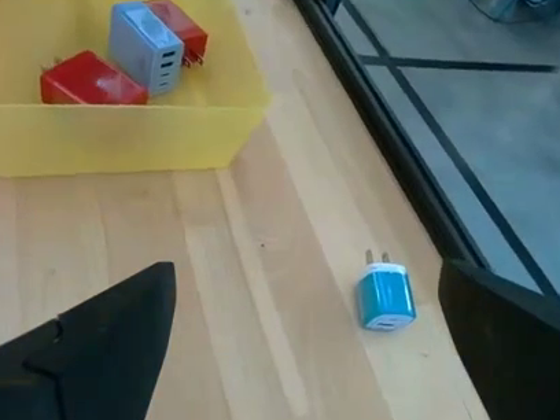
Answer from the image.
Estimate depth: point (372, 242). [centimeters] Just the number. 33.7
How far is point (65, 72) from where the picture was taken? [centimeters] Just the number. 29.6
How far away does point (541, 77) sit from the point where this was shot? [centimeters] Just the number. 251.3
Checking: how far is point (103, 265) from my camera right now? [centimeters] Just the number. 26.0
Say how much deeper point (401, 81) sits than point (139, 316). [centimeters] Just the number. 195.3
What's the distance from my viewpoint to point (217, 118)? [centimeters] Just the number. 28.0
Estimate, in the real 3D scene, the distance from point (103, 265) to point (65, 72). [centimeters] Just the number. 13.7
